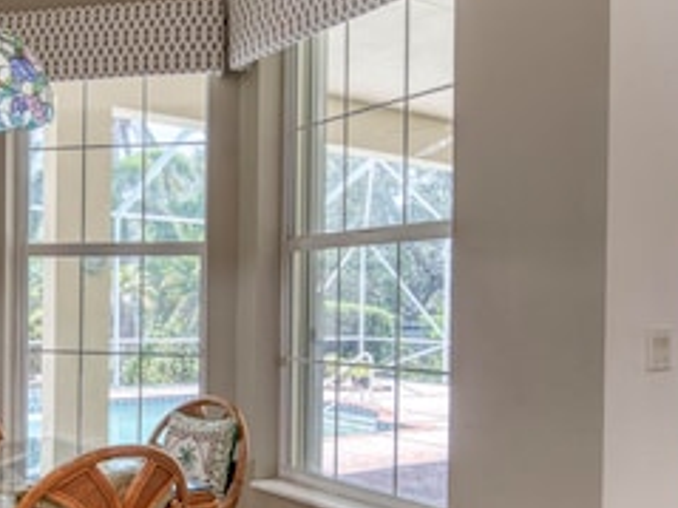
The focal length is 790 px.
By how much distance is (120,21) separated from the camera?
331 cm

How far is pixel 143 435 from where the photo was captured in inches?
129

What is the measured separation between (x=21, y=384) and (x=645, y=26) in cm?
262

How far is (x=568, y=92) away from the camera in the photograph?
234cm

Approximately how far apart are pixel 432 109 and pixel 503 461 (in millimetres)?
1124

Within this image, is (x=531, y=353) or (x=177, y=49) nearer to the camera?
(x=531, y=353)

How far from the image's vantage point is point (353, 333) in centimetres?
303

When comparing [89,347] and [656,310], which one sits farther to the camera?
[89,347]

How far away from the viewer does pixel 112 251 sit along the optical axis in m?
3.38

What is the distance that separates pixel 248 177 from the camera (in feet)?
10.8

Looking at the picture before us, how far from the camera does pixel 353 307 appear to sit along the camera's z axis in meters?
3.04

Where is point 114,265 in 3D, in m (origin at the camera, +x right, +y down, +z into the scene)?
(-1.00, 0.05, 3.40)

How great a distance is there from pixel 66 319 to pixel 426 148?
1.70 metres

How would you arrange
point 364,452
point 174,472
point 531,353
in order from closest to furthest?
point 174,472, point 531,353, point 364,452

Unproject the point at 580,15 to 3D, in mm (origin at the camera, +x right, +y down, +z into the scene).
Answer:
(568, -600, 2333)

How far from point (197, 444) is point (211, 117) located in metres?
1.49

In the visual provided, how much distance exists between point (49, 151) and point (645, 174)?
7.65ft

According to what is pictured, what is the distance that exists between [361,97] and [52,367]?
1.73 meters

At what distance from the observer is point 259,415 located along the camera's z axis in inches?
126

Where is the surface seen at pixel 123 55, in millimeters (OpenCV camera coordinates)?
(-919, -839, 3300)

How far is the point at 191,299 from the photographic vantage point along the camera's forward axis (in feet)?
11.1

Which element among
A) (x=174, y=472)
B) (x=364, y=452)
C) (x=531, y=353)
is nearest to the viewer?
(x=174, y=472)
